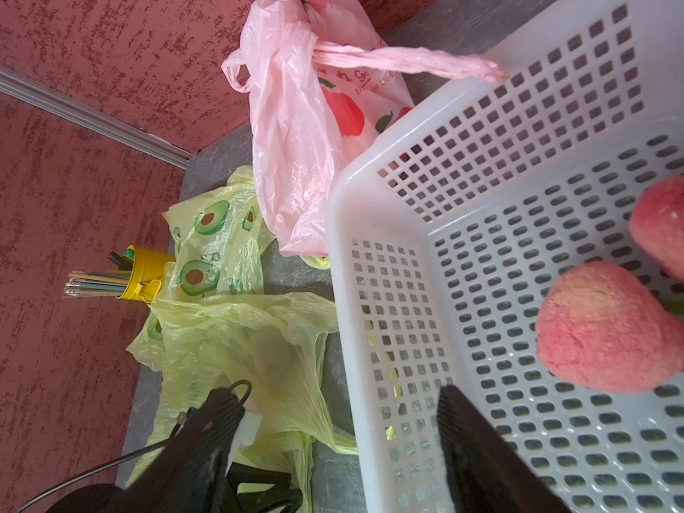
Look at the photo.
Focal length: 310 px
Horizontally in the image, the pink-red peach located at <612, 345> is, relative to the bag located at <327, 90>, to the right.
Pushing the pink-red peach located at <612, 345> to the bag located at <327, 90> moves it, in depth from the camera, farther
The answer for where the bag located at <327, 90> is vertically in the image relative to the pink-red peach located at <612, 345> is up.
